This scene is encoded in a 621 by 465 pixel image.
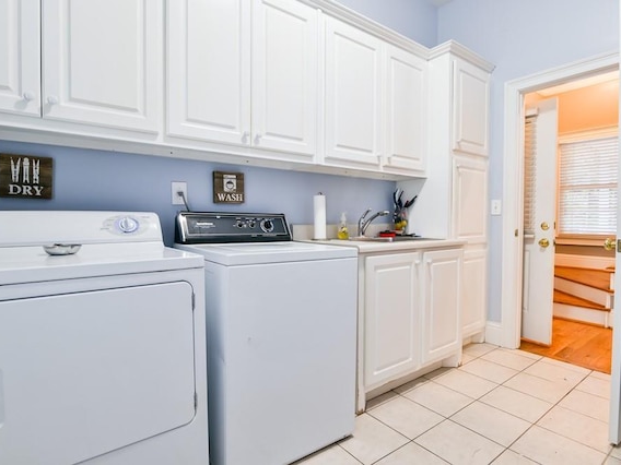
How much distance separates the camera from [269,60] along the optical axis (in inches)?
69.3

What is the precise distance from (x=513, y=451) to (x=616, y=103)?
14.5 ft

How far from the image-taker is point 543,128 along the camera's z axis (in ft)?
9.53

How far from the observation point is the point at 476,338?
9.50ft

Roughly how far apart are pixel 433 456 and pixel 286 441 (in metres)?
0.66

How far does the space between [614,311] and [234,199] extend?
1940mm

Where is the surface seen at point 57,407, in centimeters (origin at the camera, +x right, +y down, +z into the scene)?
(-71, 49, 95)

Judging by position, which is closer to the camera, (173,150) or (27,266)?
(27,266)

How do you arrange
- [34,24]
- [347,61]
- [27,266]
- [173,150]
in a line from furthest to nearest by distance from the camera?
1. [347,61]
2. [173,150]
3. [34,24]
4. [27,266]

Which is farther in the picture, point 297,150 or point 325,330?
point 297,150

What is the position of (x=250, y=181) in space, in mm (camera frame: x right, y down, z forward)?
(-358, -306, 2045)

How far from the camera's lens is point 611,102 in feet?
13.0

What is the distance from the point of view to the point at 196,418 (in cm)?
120

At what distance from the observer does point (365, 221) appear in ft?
8.52

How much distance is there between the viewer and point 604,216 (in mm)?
3984

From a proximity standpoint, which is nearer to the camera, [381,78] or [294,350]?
[294,350]

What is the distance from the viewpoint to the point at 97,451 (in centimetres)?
101

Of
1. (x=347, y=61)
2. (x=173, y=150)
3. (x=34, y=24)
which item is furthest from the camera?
(x=347, y=61)

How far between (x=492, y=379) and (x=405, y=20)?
289 cm

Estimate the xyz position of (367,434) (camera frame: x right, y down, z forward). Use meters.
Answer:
(0.28, 0.99, 1.66)

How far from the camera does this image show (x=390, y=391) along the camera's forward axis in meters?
2.10

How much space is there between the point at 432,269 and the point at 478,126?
1.36 m

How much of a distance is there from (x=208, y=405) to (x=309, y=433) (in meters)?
0.47
